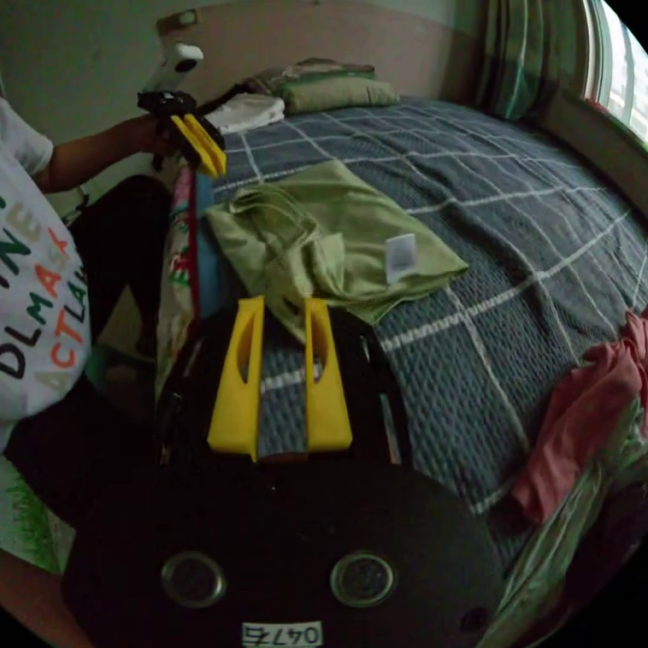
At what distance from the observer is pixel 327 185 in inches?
15.83

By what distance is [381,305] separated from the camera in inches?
12.50

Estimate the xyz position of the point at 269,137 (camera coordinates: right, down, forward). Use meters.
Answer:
(-0.172, -0.640, 0.661)

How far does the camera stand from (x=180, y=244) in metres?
0.395

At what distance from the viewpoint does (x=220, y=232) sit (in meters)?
0.361

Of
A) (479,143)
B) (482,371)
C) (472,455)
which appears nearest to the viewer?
(472,455)

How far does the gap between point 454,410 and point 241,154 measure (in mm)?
791

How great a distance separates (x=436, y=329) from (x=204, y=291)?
0.336 metres

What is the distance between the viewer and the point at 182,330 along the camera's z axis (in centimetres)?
31.5

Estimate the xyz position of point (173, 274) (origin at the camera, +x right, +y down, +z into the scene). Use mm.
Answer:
(-261, -83, 361)

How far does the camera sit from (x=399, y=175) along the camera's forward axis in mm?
510

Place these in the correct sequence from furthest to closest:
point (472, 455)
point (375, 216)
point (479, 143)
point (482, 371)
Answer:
point (479, 143), point (375, 216), point (482, 371), point (472, 455)

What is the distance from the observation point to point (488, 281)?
0.356 meters

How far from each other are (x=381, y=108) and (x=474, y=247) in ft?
3.575

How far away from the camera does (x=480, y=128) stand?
0.869 metres

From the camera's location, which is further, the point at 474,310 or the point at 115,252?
the point at 115,252

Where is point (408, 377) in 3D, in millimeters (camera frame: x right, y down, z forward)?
(102, 65, 282)

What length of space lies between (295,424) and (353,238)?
275 mm

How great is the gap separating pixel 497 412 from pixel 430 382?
4.19 inches

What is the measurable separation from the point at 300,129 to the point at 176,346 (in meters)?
0.858

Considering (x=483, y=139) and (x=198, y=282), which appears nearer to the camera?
(x=198, y=282)

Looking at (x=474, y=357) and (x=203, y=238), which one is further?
(x=203, y=238)

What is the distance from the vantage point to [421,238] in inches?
13.62
